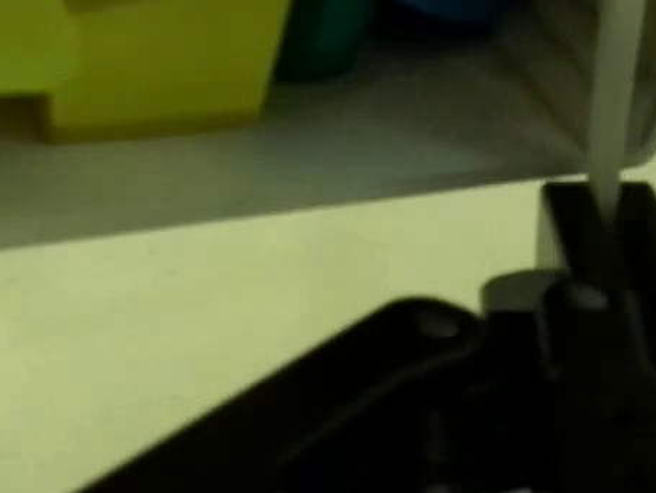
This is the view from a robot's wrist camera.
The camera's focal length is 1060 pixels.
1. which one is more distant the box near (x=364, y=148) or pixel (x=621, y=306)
the box near (x=364, y=148)
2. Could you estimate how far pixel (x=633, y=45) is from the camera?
146mm
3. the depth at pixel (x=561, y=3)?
166mm
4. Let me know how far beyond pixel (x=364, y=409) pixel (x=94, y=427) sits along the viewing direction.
153mm
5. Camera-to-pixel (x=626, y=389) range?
101mm
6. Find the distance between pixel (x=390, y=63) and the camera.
166mm
